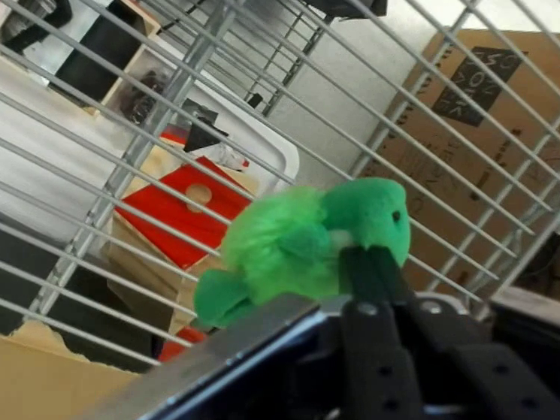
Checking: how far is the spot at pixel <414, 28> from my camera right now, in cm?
About 102.3 centimetres.
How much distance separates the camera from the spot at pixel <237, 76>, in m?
About 0.960 metres.
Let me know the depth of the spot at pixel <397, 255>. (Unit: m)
About 0.170 metres.
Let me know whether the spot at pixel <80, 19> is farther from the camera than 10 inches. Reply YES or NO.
YES.
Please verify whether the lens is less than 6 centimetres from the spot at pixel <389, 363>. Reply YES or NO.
NO.
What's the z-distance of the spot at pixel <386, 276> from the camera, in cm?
About 14.6 centimetres.
